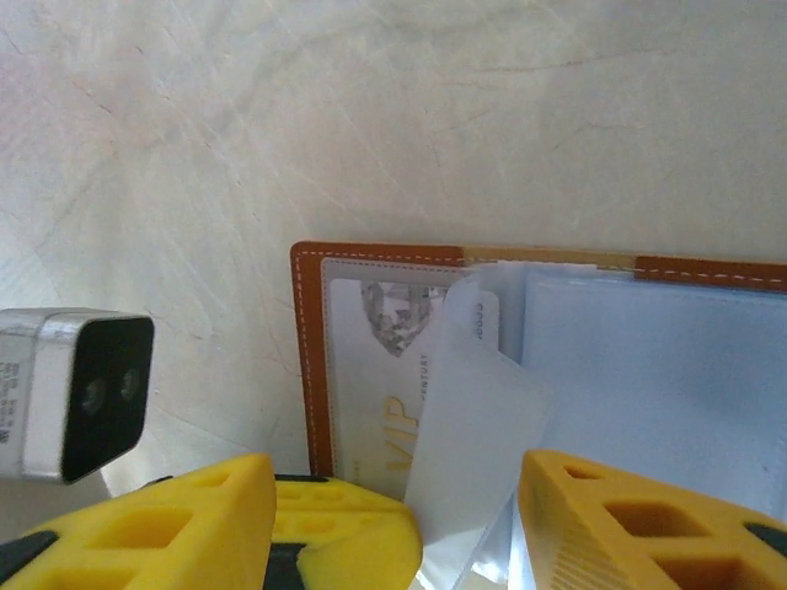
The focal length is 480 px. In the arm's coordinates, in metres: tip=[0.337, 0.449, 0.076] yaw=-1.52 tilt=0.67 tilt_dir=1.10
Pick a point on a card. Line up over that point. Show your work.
Card: pixel (384, 325)
Where the gripper would land: (474, 418)
Gap right in the picture: about -0.032 m
Gap up in the picture: about 0.019 m
Picture right, in the arm's axes = (cos(yaw), sin(yaw)) = (cos(-1.52), sin(-1.52)) = (0.051, -0.999)
Picture up, in the arm's axes = (-sin(yaw), cos(yaw)) = (0.999, 0.051)
Move = gap right * picture right + gap up * picture up = -0.032 * (0.051, -0.999) + 0.019 * (0.999, 0.051) = (0.017, 0.033) m
Goal = tip + move = (0.337, 0.449) + (0.017, 0.033) = (0.354, 0.482) m
Distance to move = sqrt(0.017^2 + 0.033^2) = 0.037 m
Already lined up (within 0.02 m)? 0.037 >= 0.02, so no
